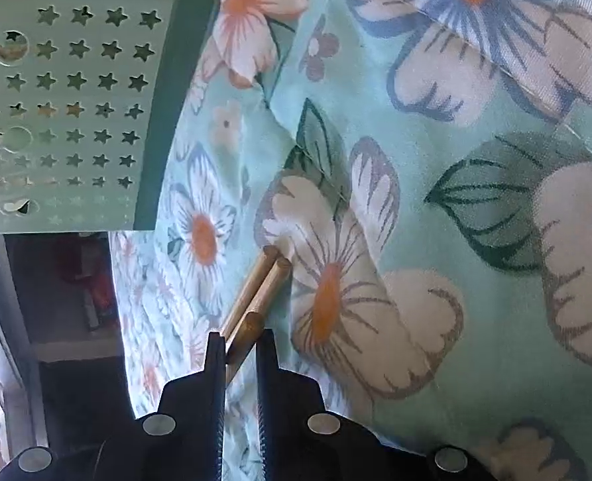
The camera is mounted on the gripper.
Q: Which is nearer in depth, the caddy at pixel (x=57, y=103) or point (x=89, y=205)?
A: caddy at pixel (x=57, y=103)
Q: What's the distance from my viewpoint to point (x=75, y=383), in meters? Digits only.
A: 1.111
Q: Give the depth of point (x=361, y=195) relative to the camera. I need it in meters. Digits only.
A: 0.096
